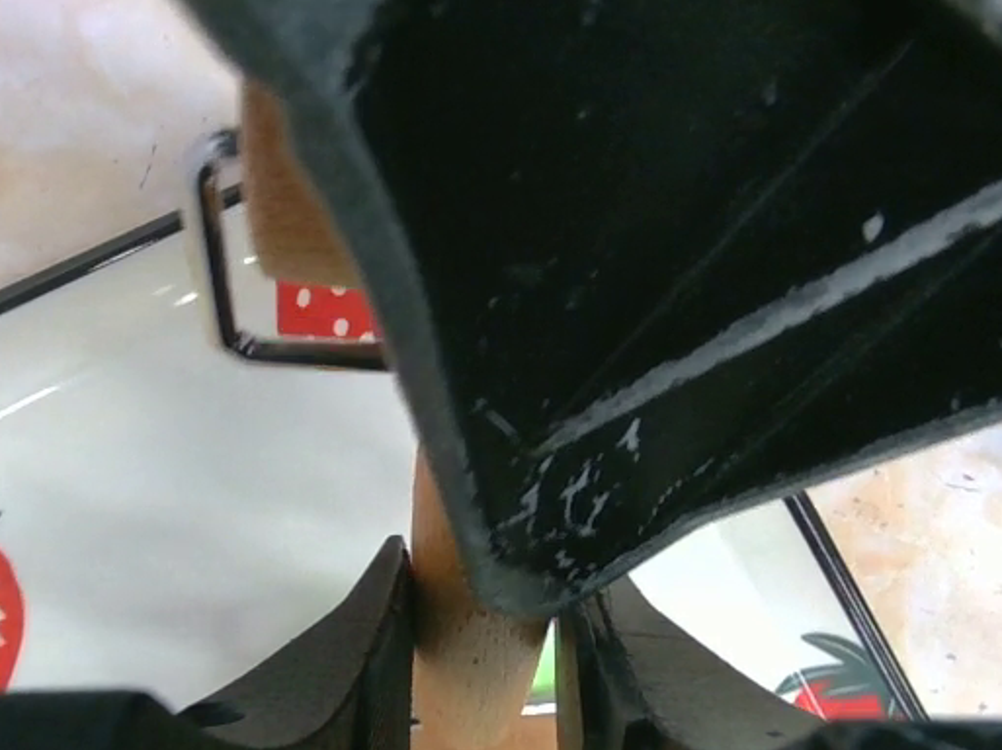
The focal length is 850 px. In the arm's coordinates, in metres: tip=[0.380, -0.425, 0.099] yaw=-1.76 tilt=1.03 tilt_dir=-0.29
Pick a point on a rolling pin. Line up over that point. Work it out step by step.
Rolling pin: pixel (477, 645)
Spot straight below the gripper: (500, 554)
Offset right in the picture ≈ -0.007 m
Offset up in the picture ≈ -0.013 m
Picture right, in the arm's axes = (cos(yaw), sin(yaw)) = (cos(-1.76), sin(-1.76)) = (-0.188, -0.982)
Picture up, in the arm's axes = (-sin(yaw), cos(yaw)) = (0.982, -0.188)
Move = offset right × picture right + offset up × picture up = -0.007 × (-0.188, -0.982) + (-0.013) × (0.982, -0.188) = (-0.011, 0.009) m
Goal = tip + move = (0.380, -0.425) + (-0.011, 0.009) = (0.369, -0.416) m
Length of the move = √((-0.011)² + 0.009²) = 0.014 m
Lined up to begin with (within 0.02 m)? 0.014 < 0.02, so yes
